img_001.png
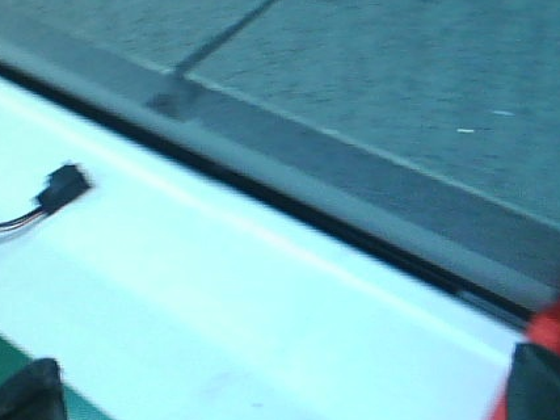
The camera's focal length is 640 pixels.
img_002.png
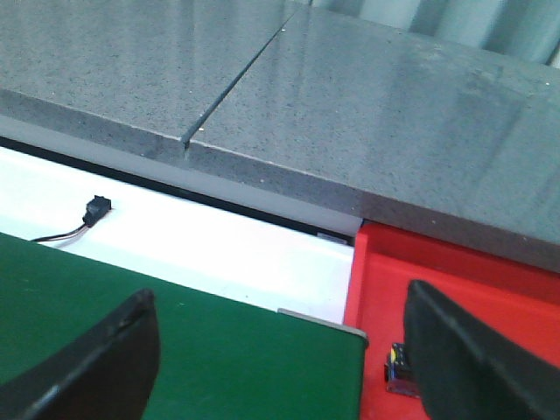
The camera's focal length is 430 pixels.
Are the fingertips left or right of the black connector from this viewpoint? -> Right
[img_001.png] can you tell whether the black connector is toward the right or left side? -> Left
